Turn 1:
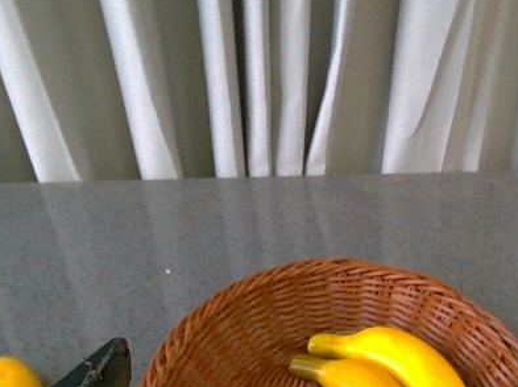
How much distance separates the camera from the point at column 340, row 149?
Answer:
I'd estimate 0.67 meters.
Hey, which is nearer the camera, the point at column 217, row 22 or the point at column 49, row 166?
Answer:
The point at column 217, row 22, by the look of it.
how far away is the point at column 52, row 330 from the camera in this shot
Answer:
Around 0.46 meters.
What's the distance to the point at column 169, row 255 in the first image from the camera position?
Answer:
Somewhere near 0.55 meters.
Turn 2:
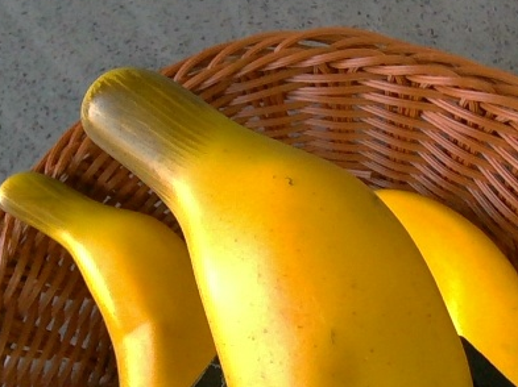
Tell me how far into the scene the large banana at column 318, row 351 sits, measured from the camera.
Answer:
Estimated at 0.07 meters.
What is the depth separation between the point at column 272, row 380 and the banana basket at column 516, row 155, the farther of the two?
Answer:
The gap is 0.10 meters.
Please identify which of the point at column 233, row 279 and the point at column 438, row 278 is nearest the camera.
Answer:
It's the point at column 233, row 279.
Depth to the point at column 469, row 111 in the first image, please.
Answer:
I'd say 0.63 meters.
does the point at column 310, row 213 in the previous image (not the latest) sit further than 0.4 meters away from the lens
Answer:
Yes
